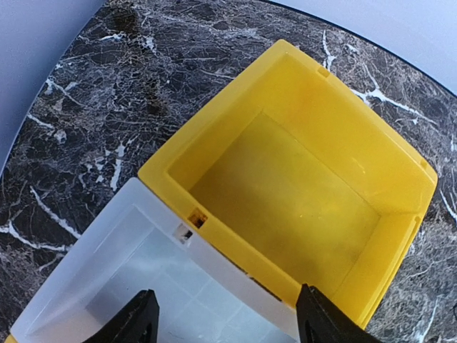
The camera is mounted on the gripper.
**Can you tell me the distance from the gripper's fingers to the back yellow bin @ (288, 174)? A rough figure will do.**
12 cm

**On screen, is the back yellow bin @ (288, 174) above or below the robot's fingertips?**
above

